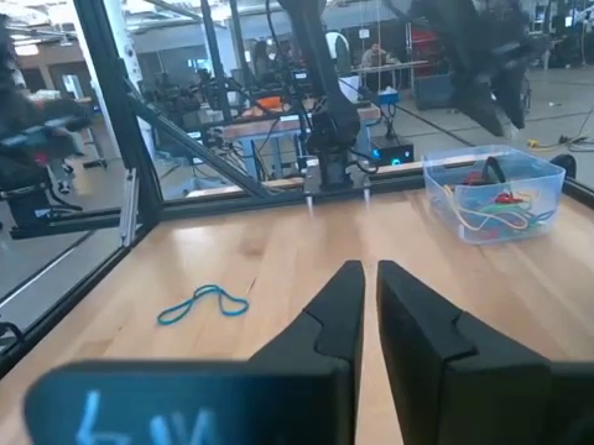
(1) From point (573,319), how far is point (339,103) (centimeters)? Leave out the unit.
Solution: 50.0
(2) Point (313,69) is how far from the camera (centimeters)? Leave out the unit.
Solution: 70.2
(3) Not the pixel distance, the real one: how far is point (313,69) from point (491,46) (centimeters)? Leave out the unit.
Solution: 31.7
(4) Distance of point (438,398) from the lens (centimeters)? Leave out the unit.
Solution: 6.4
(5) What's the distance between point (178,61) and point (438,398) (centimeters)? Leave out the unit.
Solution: 325.7
